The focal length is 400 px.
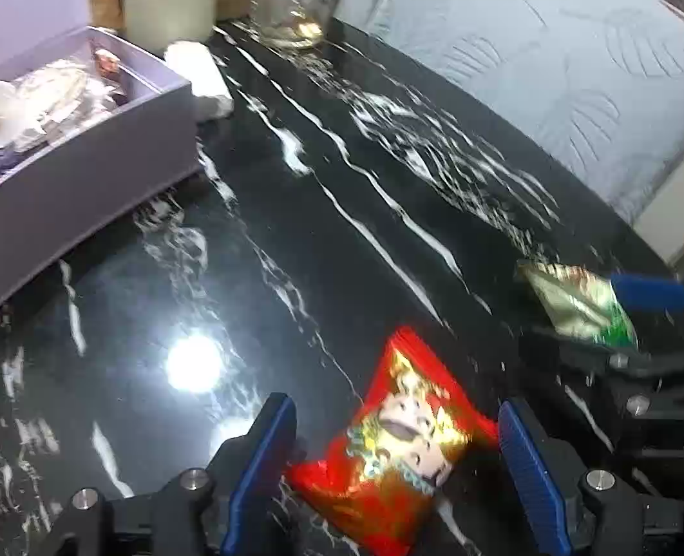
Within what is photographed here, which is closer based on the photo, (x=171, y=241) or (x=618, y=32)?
(x=171, y=241)

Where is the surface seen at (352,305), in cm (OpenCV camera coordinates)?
(0.5, 1.2, 17.7)

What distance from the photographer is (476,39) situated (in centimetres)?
37.6

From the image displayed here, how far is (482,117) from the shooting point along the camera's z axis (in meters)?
0.32

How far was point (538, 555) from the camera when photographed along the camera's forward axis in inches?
4.45

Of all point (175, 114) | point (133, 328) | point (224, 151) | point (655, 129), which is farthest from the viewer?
point (655, 129)

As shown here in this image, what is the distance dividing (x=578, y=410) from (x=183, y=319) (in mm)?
186

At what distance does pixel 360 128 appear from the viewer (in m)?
0.27

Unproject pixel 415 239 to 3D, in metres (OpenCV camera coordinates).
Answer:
(0.039, -0.020, 0.207)

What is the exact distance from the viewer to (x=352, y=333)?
0.17 m

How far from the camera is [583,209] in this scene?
0.841 feet

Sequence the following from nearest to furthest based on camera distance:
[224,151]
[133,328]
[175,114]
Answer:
[133,328] < [175,114] < [224,151]

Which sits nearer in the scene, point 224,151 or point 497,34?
point 224,151

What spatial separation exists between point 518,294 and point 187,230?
0.18 m

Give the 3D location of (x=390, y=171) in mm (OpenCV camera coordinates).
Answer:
(30, -67, 242)

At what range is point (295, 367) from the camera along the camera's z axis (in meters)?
0.15

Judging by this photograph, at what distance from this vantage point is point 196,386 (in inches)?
5.71

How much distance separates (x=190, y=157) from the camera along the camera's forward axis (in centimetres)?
21.2

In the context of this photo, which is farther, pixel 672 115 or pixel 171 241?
pixel 672 115

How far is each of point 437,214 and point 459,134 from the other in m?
0.11

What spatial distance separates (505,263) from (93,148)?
0.23 m

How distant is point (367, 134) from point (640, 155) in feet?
0.85

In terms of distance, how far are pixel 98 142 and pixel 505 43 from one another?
1.326 ft
